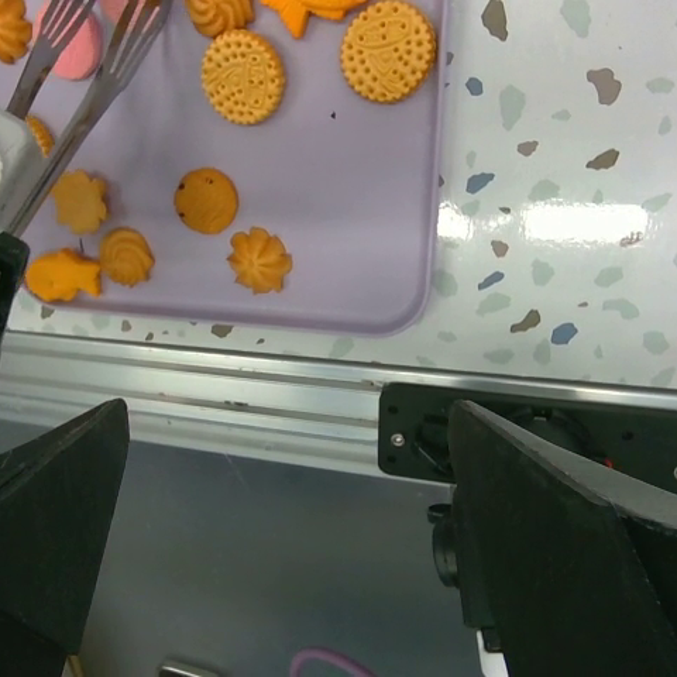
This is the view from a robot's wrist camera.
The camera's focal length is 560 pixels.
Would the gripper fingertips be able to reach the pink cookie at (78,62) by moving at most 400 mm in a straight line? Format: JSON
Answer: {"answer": true}
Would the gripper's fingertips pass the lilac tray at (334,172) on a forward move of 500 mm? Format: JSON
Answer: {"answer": true}
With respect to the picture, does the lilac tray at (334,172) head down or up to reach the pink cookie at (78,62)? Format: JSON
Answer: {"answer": "up"}
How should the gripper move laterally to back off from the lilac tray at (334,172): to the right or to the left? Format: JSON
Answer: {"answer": "left"}
